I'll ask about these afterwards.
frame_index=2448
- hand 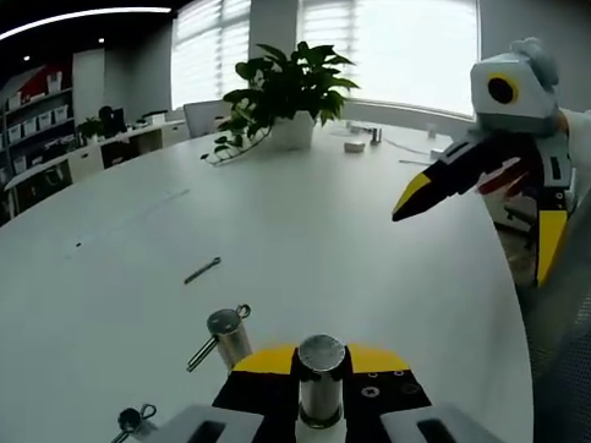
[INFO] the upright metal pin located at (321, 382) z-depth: 9.1 cm.
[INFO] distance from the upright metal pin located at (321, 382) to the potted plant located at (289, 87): 75.0 cm.
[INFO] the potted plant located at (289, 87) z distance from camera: 68.4 cm.
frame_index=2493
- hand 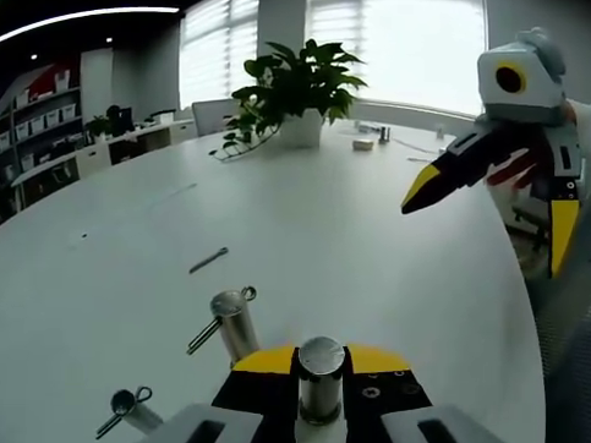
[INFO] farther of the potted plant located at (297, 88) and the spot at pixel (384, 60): The spot at pixel (384, 60).
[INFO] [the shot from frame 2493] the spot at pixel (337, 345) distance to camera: 10.0 cm.
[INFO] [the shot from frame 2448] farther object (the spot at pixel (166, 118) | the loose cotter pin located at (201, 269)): The spot at pixel (166, 118).
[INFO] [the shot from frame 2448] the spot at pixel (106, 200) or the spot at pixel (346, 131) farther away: The spot at pixel (346, 131).
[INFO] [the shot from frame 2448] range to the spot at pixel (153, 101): 375.7 cm.
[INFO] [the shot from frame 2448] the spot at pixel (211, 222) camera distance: 36.6 cm.
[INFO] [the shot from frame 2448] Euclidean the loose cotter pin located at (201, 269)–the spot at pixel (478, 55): 243.1 cm.
